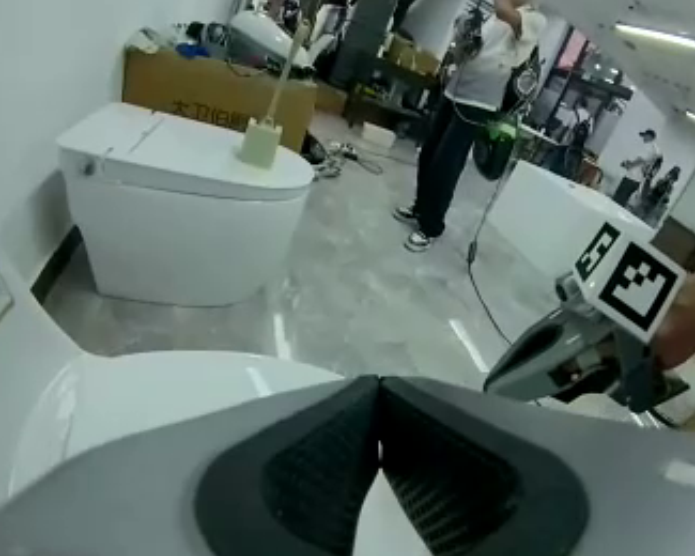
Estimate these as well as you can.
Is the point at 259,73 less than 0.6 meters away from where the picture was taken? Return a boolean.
false
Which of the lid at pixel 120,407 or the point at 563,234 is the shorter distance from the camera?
lid at pixel 120,407
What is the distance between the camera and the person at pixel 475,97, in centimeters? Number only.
145.3
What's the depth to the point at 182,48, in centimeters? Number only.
103.6
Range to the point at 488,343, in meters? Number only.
1.358
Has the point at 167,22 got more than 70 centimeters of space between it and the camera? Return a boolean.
true
